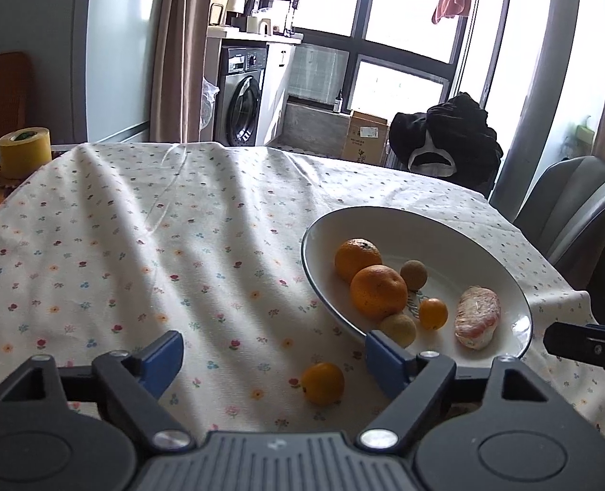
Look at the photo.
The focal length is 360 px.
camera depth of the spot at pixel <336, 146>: 2.79 meters
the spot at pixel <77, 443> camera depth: 0.05 meters
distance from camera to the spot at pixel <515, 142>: 1.17 meters
